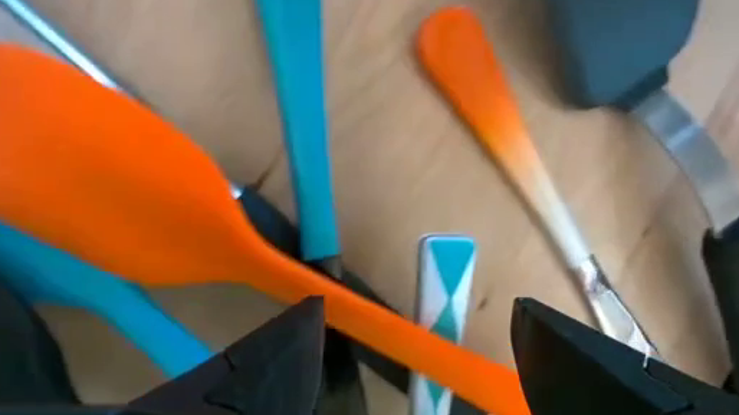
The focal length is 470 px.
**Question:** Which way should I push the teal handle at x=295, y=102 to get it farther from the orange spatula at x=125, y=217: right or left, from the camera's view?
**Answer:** right

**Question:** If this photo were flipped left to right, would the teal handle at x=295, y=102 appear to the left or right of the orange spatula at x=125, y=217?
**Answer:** left

